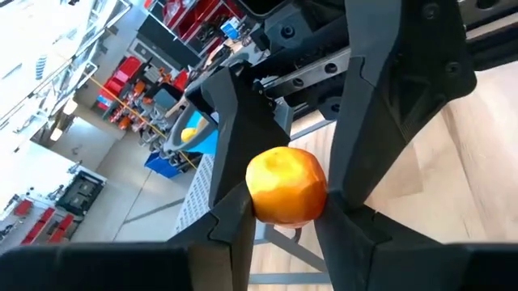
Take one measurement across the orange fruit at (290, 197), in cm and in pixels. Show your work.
True span ~ 2.9 cm
Edges: (276, 147), (299, 228)
Span in the image = sqrt((299 - 276)**2 + (228 - 147)**2) = 84 px
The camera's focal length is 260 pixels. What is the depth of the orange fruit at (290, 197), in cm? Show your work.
Depth = focal length * true span / span in the image = 260 * 2.9 / 84 = 9.0 cm
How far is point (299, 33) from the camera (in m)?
0.131
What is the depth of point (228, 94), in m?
0.141
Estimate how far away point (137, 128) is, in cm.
317.8
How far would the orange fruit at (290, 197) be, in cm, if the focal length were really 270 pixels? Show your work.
Depth = focal length * true span / span in the image = 270 * 2.9 / 84 = 9.3 cm
